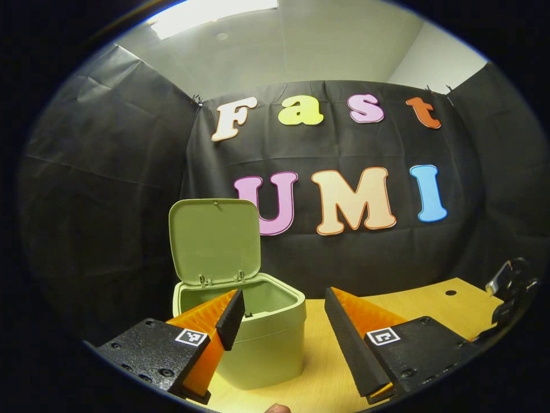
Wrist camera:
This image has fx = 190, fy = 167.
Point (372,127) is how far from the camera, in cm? 67.4
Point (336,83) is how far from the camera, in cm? 74.1
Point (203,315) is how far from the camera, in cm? 9.1
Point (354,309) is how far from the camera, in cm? 9.4
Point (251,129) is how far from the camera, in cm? 84.2
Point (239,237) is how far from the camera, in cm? 38.6
